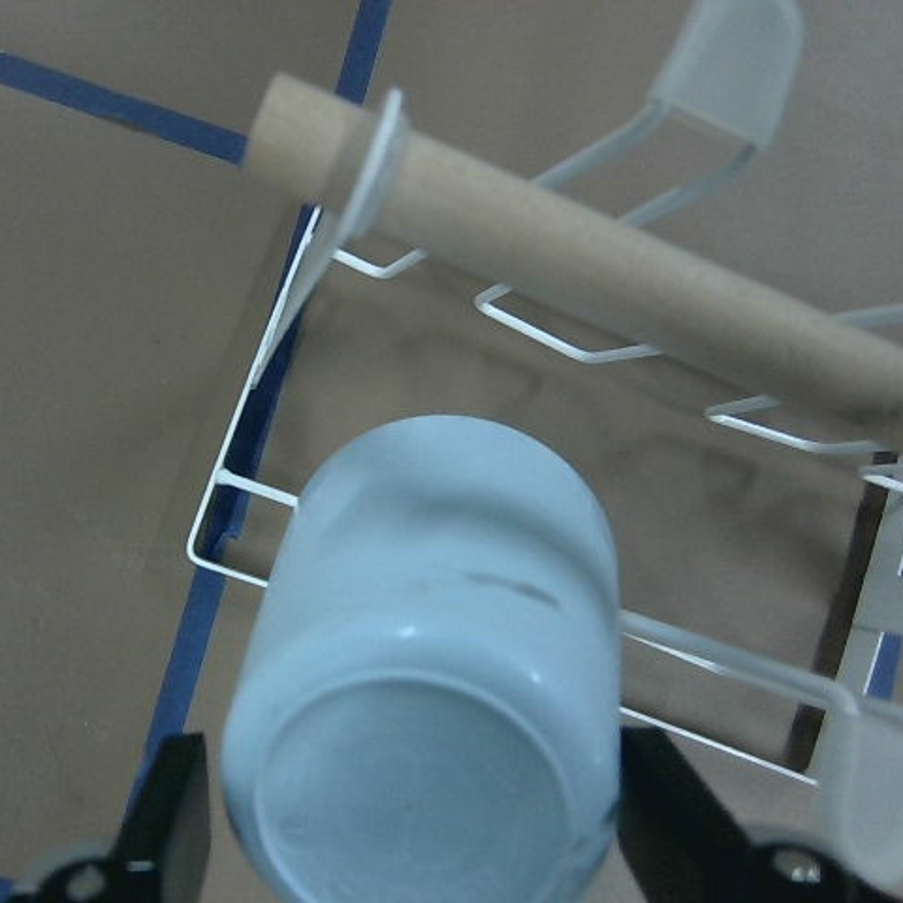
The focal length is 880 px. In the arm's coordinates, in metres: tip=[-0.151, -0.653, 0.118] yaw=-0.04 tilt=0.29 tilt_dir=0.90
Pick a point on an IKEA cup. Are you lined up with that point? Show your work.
IKEA cup: pixel (424, 659)
Spot straight below the gripper: (408, 766)
Offset right in the image ≈ -0.008 m
Offset up in the image ≈ 0.025 m
Image right, in the arm's axes = (cos(yaw), sin(yaw)) = (cos(-0.04), sin(-0.04)) = (0.999, -0.040)
Image up, in the arm's axes = (-sin(yaw), cos(yaw)) = (0.040, 0.999)
Move = offset right × image right + offset up × image up = -0.008 × (0.999, -0.040) + 0.025 × (0.040, 0.999) = (-0.007, 0.025) m
Goal = tip + move = (-0.151, -0.653) + (-0.007, 0.025) = (-0.158, -0.628) m
Distance to move = √((-0.007)² + 0.025²) = 0.026 m
Lined up (within 0.02 m)? 0.026 ≥ 0.02, so no
